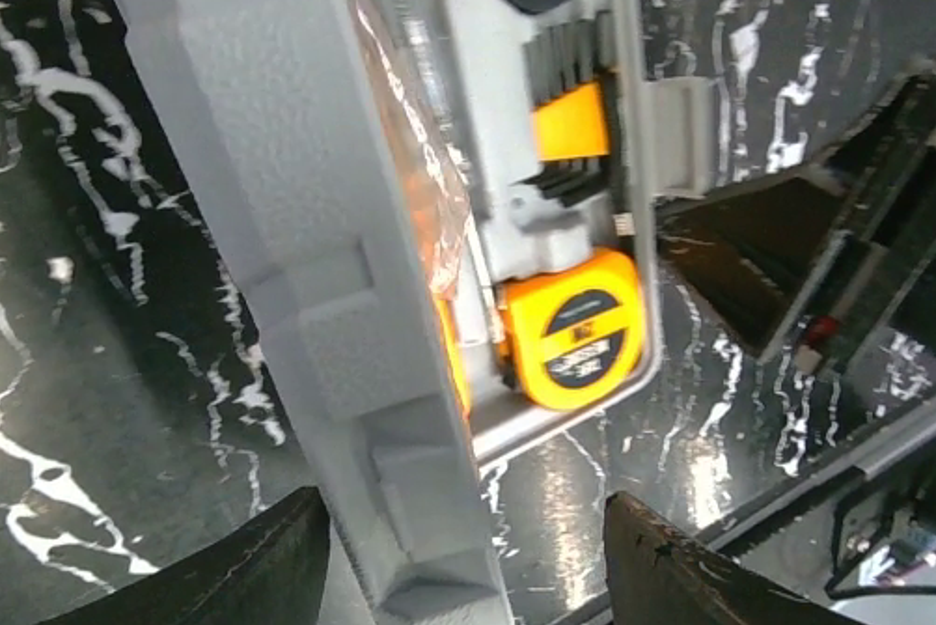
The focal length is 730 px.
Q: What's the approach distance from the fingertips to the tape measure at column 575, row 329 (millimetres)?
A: 118 millimeters
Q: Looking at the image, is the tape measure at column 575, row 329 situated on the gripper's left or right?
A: right
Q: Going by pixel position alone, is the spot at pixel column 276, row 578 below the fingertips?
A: yes
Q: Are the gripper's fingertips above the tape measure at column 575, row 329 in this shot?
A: no
